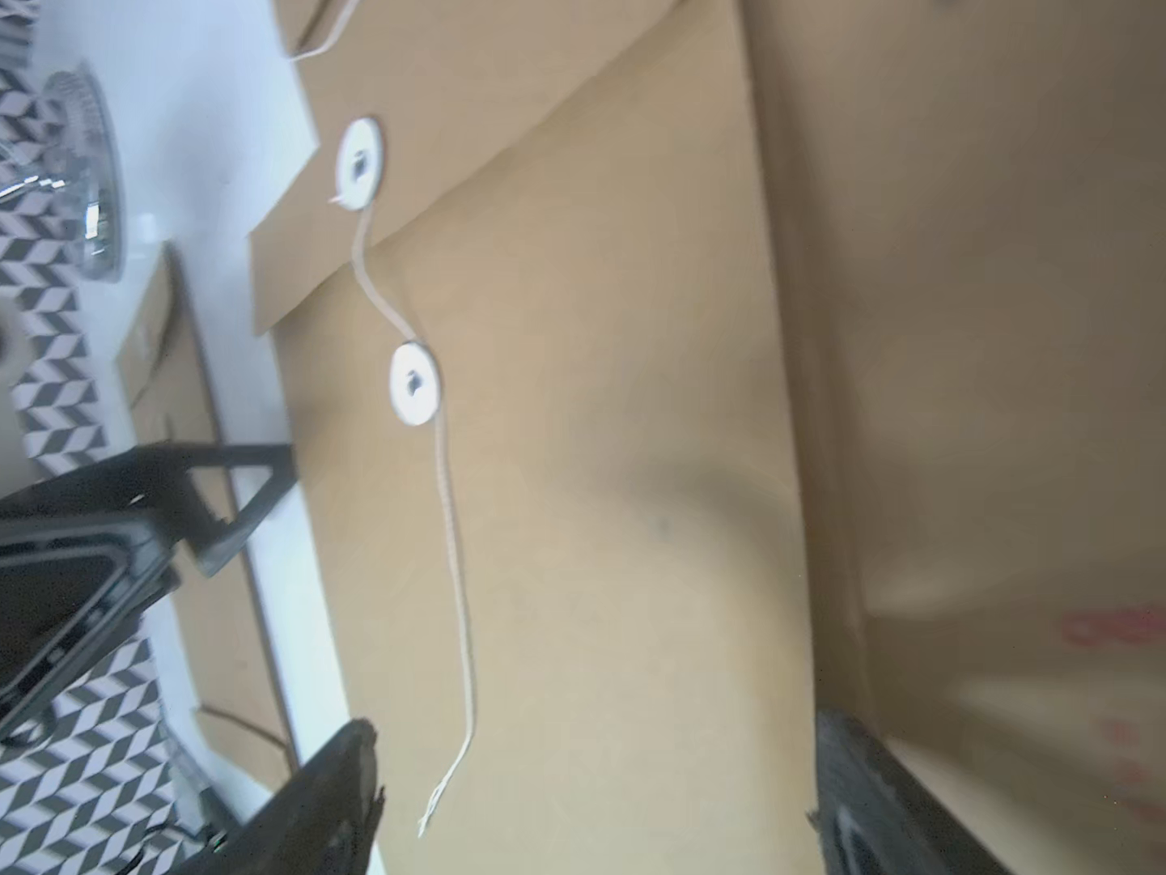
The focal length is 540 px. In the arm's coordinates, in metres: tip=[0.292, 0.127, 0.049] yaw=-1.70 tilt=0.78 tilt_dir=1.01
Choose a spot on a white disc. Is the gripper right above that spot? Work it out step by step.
White disc: at (413, 371)
Spot straight below the gripper: (689, 645)
Offset right in the image ≈ -0.100 m
Offset up in the image ≈ 0.053 m
Image right, in the arm's axes = (cos(yaw), sin(yaw)) = (cos(-1.70), sin(-1.70)) = (-0.129, -0.992)
Image up, in the arm's axes = (-sin(yaw), cos(yaw)) = (0.992, -0.129)
Move = offset right * image right + offset up * image up = -0.100 * (-0.129, -0.992) + 0.053 * (0.992, -0.129) = (0.065, 0.092) m
New position = tip + move = (0.292, 0.127) + (0.065, 0.092) = (0.357, 0.219) m
Length of the move = sqrt(0.065^2 + 0.092^2) = 0.113 m
Lined up (within 0.02 m)? 0.113 >= 0.02, so no
